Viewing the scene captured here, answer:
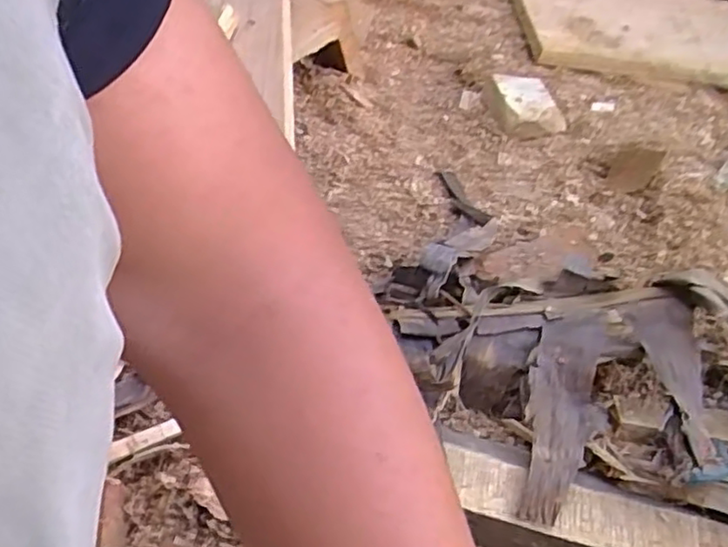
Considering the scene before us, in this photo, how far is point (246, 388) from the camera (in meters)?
0.207

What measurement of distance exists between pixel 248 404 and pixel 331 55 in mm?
584

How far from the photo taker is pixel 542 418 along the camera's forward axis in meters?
0.475

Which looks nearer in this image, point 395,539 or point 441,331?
point 395,539

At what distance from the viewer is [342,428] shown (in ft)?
0.672

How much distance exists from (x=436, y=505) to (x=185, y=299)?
0.336ft

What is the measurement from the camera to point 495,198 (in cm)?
65.6

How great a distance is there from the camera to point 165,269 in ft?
0.626

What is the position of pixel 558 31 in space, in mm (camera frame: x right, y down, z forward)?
(214, -266, 760)

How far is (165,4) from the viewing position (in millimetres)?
155

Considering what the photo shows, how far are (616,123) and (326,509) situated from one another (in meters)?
0.609

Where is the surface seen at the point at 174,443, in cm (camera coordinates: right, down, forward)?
(-13.1, 11.7, 47.6)

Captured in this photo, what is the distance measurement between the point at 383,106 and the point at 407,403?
54.9cm

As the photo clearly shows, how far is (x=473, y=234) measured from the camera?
1.908 ft

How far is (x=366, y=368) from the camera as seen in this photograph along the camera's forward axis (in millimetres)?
212

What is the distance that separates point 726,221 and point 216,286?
60.3 centimetres

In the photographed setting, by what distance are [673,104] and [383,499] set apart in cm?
68.3

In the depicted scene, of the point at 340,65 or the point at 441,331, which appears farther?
the point at 340,65

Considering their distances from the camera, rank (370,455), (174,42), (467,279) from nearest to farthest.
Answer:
1. (174,42)
2. (370,455)
3. (467,279)

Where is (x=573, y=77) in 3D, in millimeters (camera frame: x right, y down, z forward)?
(228, -214, 750)

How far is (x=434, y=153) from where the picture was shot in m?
0.681

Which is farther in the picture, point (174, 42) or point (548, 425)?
point (548, 425)

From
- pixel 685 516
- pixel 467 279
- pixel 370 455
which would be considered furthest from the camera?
pixel 467 279
